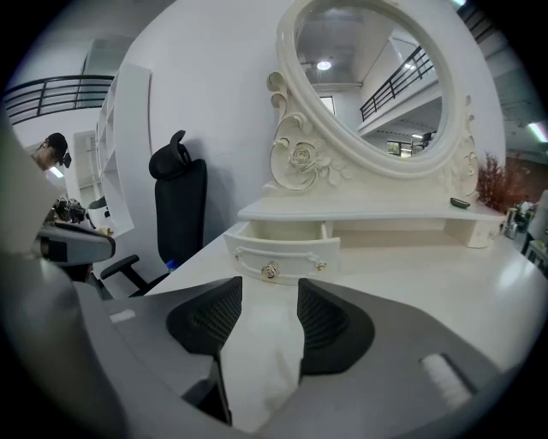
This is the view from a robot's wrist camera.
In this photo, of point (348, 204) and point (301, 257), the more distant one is point (348, 204).
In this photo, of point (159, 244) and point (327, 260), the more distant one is point (159, 244).
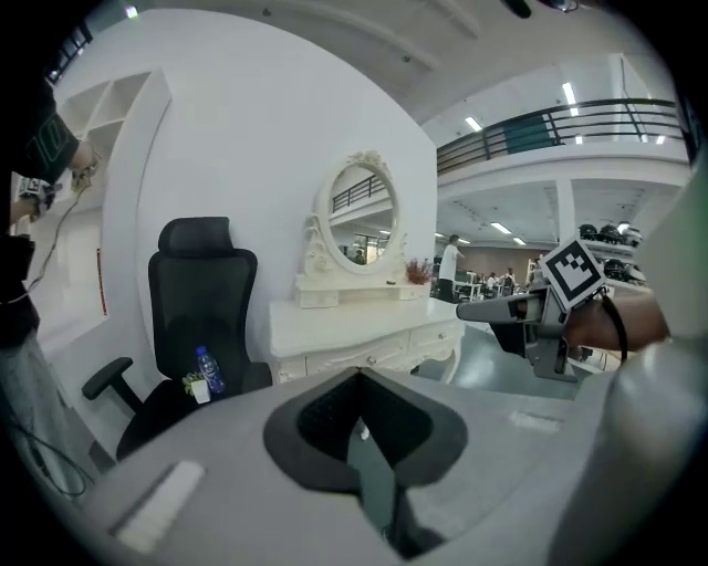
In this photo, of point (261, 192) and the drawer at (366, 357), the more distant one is point (261, 192).
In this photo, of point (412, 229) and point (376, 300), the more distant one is point (412, 229).
